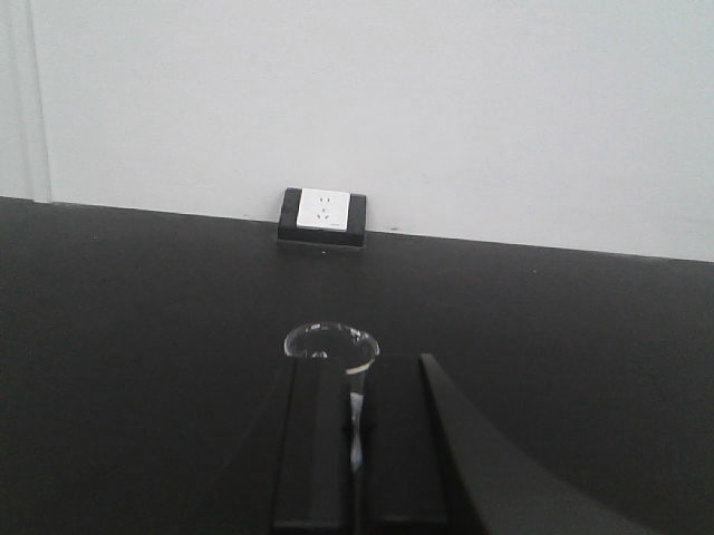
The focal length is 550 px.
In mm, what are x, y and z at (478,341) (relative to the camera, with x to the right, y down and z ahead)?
(146, 111, 664)

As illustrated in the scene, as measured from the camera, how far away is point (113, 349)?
0.579 metres

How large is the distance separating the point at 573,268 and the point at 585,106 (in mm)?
271

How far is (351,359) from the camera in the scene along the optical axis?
466 mm

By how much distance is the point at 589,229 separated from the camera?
1004 millimetres

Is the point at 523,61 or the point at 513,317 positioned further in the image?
the point at 523,61

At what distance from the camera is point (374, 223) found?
1.010 m

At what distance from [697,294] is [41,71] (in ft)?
3.655

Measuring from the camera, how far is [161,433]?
467mm

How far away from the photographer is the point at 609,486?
1.496 feet

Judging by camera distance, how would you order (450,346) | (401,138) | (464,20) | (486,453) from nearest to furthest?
(486,453)
(450,346)
(464,20)
(401,138)

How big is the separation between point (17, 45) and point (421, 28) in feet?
2.152

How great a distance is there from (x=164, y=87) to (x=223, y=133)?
11.8cm

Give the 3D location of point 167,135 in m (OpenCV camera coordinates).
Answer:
(-0.325, -0.197, 0.954)

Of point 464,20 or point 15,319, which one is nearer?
point 15,319

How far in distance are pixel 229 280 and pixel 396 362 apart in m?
0.678

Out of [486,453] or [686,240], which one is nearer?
[486,453]

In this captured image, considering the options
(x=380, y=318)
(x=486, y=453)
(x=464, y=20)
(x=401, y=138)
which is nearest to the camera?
(x=486, y=453)

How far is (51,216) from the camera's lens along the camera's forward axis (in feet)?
3.041

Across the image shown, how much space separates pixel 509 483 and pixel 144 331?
0.603 m

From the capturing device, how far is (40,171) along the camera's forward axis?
3.195 ft

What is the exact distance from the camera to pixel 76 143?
37.84 inches

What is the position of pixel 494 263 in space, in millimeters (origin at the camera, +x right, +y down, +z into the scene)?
(228, 23, 911)
